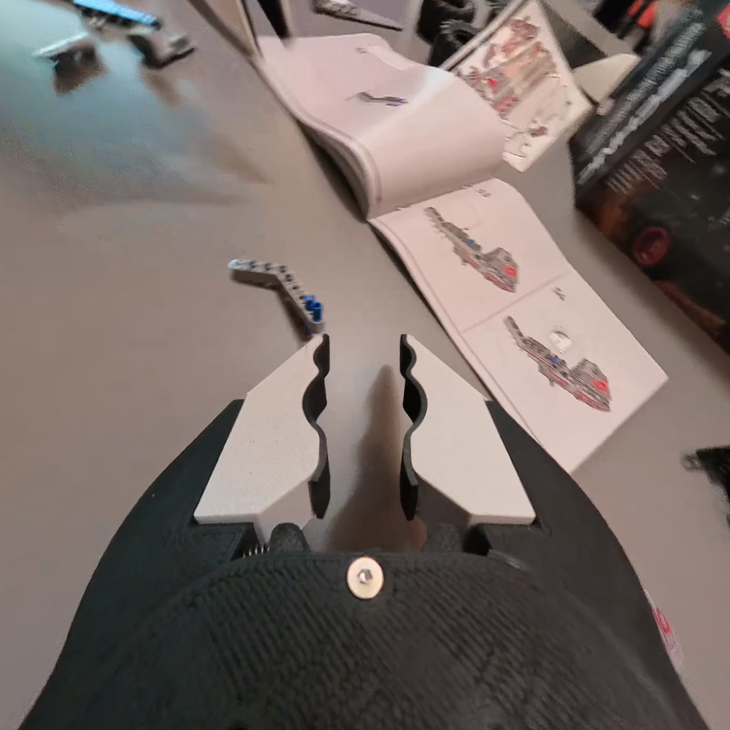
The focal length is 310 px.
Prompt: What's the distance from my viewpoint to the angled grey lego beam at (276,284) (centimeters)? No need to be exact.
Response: About 17 cm.

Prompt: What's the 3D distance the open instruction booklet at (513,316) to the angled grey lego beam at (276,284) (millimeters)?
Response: approx 151 mm

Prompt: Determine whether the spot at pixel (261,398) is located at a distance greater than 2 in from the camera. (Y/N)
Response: Y.

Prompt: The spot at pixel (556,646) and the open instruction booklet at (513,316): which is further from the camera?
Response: The open instruction booklet at (513,316).

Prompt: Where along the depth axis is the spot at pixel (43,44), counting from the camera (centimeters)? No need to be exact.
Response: I'd say 20 cm.

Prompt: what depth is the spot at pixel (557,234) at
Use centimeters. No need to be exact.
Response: Roughly 24 cm from the viewpoint.

